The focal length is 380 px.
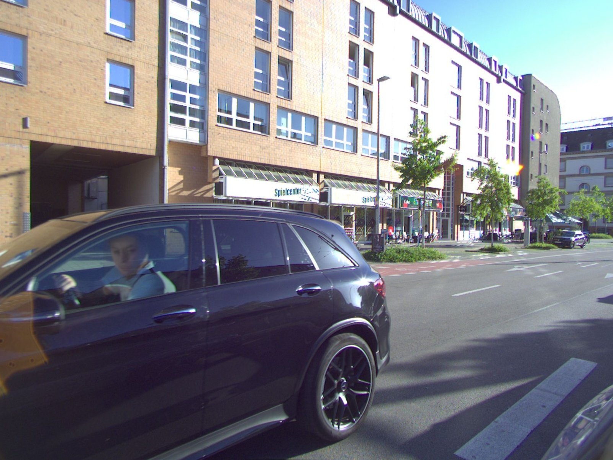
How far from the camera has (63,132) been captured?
14154 mm

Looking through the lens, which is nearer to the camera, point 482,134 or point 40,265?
point 40,265

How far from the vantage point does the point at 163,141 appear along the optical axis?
16.9 metres

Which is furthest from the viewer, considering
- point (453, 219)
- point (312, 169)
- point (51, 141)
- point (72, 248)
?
point (453, 219)

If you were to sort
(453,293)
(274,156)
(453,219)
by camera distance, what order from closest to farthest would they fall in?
(453,293) < (274,156) < (453,219)

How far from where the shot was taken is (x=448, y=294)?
29.0 ft

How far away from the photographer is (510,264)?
17270mm

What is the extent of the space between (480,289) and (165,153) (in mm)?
13741

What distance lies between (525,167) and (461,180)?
53.5ft

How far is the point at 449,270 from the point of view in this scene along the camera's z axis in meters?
14.2

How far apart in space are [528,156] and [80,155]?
1946 inches

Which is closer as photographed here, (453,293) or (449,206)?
(453,293)

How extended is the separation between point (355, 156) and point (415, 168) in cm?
531

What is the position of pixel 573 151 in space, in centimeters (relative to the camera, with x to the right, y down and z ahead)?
(5020, -1429, 7502)

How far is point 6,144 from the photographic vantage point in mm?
12951

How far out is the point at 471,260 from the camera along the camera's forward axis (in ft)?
63.7

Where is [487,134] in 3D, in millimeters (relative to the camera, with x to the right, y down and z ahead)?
(19129, -9775, 41526)

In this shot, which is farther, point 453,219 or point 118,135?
point 453,219

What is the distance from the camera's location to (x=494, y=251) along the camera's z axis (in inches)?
1052

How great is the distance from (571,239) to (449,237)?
33.0 ft

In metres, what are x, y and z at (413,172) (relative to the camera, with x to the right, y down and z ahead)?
(5.83, -3.03, 21.17)

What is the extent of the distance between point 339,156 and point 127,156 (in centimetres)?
1318

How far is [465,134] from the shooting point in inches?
1477
